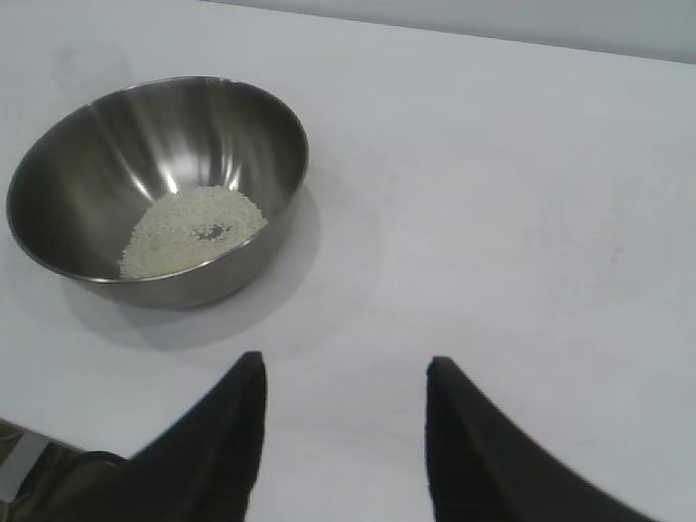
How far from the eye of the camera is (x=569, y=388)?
330 millimetres

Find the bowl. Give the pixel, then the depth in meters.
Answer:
(164,190), 0.427 meters

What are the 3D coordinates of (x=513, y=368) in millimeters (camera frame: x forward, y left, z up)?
(340, -98, -72)

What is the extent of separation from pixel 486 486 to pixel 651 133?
478mm

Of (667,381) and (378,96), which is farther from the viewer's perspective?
(378,96)

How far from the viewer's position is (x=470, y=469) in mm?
89

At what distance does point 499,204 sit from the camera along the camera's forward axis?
1.404 feet

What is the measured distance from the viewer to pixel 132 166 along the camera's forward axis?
41.6 centimetres

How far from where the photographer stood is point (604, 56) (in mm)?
556

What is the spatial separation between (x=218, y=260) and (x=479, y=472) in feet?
0.830

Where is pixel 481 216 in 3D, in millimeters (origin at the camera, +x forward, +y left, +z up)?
(420, -98, 24)

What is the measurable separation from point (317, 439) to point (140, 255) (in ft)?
0.595

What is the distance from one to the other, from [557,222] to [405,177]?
0.121 metres

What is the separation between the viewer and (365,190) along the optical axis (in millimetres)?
444

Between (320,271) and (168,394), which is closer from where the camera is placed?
(168,394)

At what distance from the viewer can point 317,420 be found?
323 mm

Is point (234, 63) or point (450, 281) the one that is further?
point (234, 63)

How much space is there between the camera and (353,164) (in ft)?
1.524
